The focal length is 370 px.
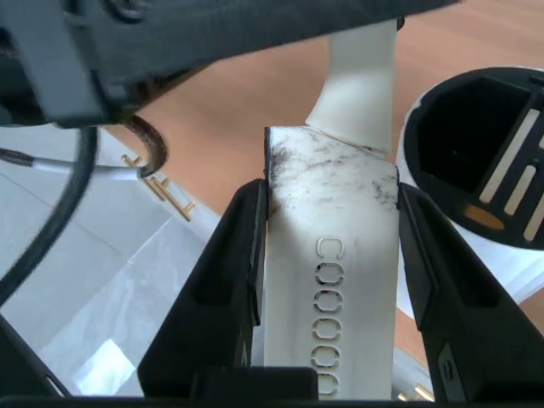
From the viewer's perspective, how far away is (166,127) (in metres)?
0.624

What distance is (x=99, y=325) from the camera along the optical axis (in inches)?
54.77

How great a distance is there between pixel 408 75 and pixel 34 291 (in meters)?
1.203

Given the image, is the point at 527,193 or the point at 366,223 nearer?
the point at 366,223

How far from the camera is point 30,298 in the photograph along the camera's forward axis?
117.4cm

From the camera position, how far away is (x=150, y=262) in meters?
1.462

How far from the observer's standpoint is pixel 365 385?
4.81 inches

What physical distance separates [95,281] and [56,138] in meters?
0.556

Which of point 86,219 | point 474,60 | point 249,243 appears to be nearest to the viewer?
point 249,243

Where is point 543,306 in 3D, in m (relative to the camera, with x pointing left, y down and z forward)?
(-0.280, 0.106, 0.355)

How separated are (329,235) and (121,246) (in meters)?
1.323

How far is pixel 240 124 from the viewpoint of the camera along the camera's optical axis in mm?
592

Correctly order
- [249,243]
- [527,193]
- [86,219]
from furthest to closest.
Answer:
[86,219], [527,193], [249,243]

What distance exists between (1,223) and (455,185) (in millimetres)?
1117

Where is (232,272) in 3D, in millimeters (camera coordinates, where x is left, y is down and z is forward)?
(10, 17, 94)

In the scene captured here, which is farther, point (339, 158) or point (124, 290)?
point (124, 290)

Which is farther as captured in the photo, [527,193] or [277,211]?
[527,193]

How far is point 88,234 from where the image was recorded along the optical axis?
3.891 ft

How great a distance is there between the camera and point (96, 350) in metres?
1.349

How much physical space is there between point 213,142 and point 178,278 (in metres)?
0.930

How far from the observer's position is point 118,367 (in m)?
1.298

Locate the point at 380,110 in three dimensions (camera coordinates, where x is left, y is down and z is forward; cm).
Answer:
(-3.5, -3.0, 11.6)

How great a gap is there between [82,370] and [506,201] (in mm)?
1488
